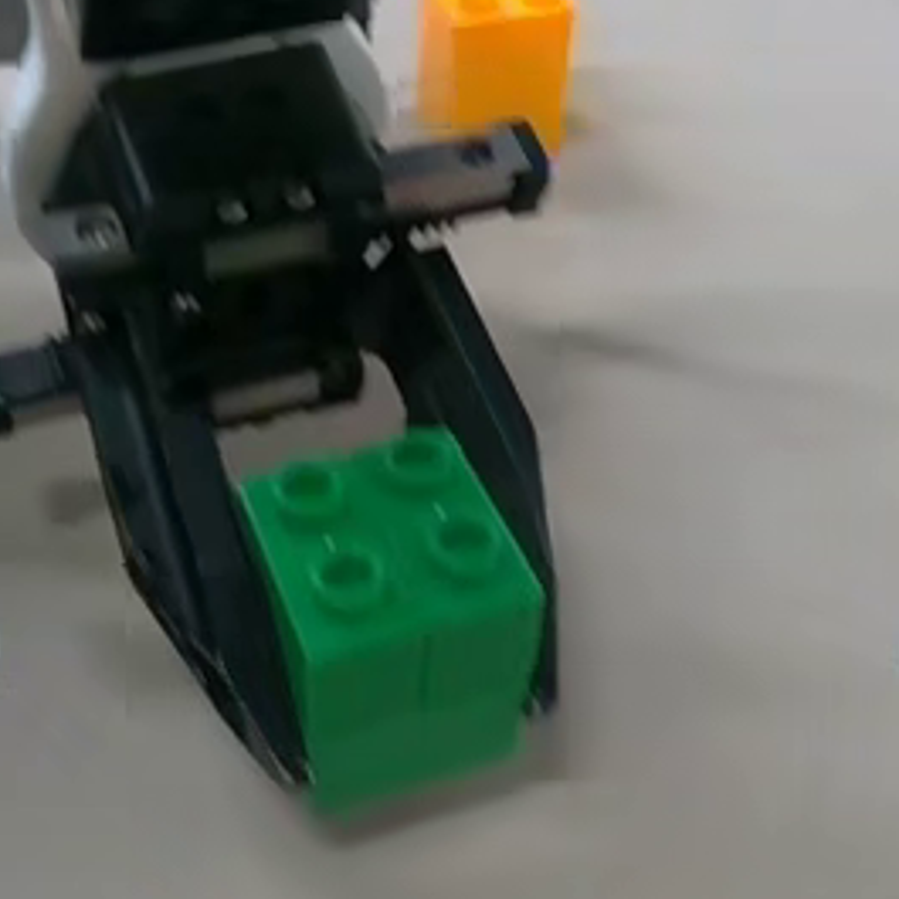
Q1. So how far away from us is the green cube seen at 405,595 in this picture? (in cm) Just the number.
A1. 16.4

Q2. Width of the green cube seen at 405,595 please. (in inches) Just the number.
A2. 1.3

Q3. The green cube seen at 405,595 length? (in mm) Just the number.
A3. 45

